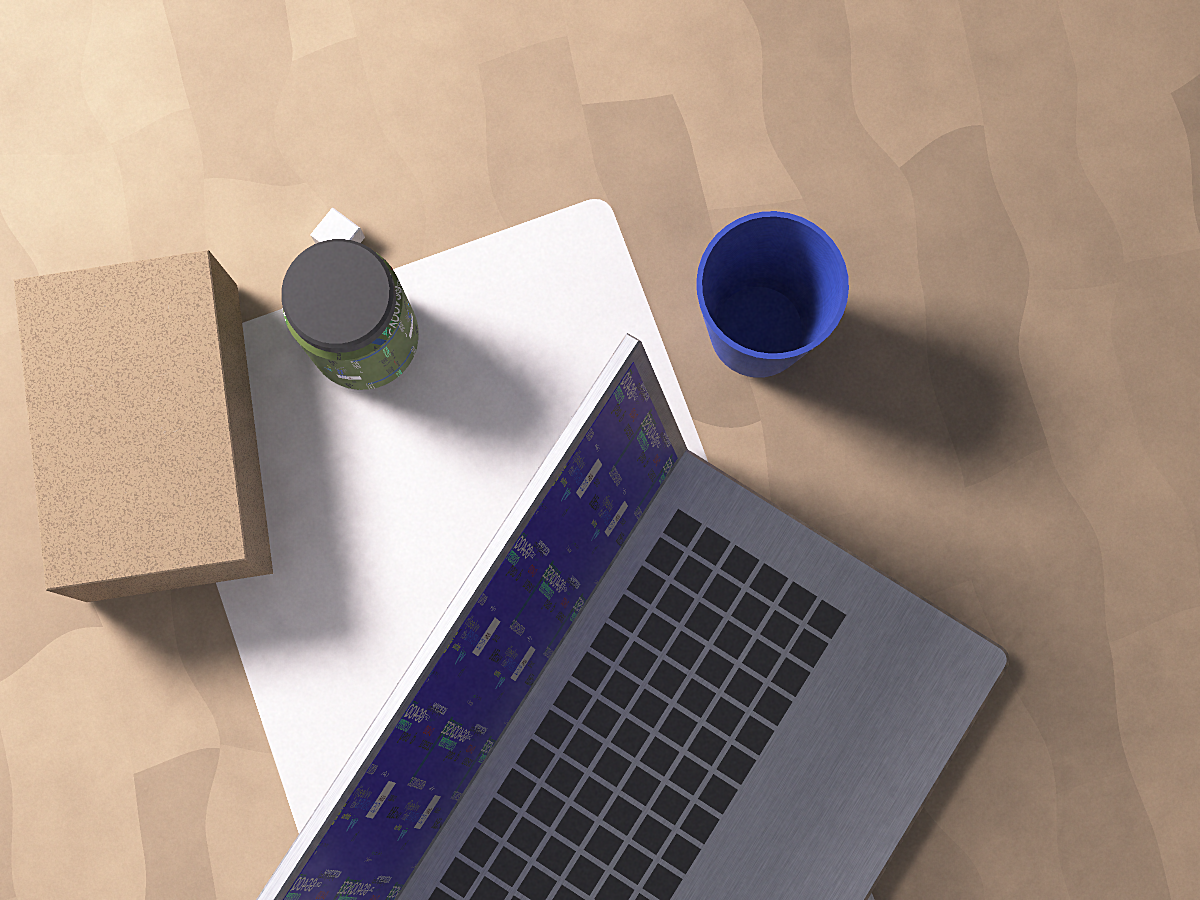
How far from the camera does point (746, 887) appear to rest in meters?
1.011

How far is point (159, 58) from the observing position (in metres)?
1.106

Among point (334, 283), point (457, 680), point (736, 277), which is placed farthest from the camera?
point (736, 277)

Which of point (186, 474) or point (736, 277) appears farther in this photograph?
point (736, 277)

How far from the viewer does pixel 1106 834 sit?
1026 mm

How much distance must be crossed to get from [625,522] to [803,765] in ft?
0.546

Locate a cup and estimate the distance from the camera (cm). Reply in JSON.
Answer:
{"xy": [770, 291], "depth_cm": 107.4}

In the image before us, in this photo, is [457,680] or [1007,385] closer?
[457,680]

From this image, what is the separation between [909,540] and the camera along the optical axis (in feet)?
3.457

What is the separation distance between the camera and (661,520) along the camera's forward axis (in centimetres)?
104.4

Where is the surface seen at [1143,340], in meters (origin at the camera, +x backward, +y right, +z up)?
(-1.071, 0.314, 0.063)

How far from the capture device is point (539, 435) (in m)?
1.065

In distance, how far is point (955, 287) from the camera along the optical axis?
1077 millimetres

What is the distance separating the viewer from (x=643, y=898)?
1.010 meters

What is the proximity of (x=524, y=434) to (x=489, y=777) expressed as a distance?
19.5cm

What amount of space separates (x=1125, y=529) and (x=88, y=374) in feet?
1.911

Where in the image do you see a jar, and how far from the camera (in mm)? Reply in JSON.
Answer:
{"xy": [350, 314], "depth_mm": 969}

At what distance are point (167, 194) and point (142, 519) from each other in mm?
218

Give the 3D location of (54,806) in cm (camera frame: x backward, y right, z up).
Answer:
(-103.5, -30.5, -19.9)
